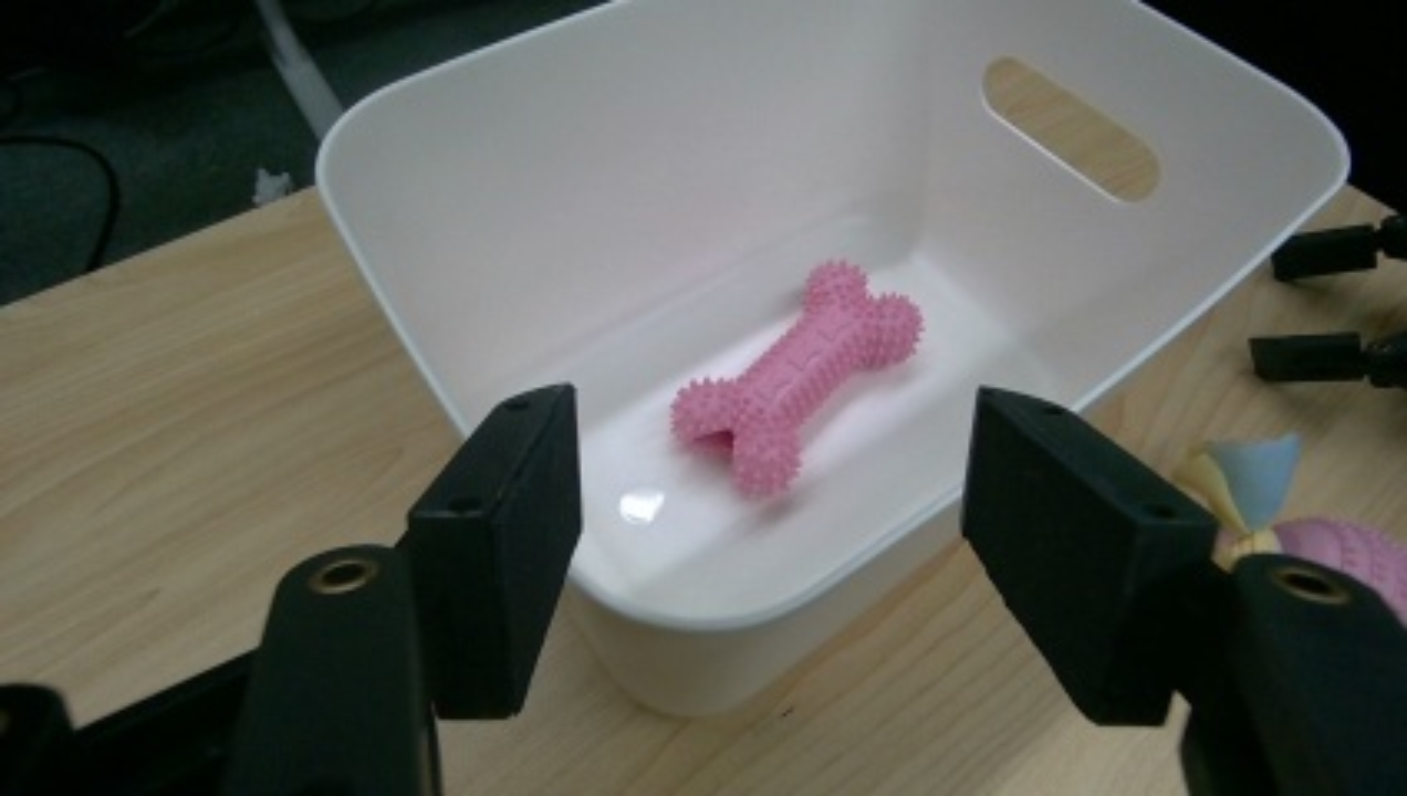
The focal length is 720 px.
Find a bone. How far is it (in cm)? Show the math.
Location: (798, 376)
Edge pixels: (717, 458), (870, 292)
Size in the image = sqrt((870 - 717)^2 + (458 - 292)^2) = 226 px
True size ≈ 9.9 cm
Distance = focal length * true size / size in the image = 720 * 9.9 / 226 = 31.5 cm
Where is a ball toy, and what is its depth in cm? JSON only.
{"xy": [1325, 538], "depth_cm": 25.0}
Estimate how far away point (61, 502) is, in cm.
28.2
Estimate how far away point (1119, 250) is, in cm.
28.7
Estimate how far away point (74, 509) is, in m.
0.280
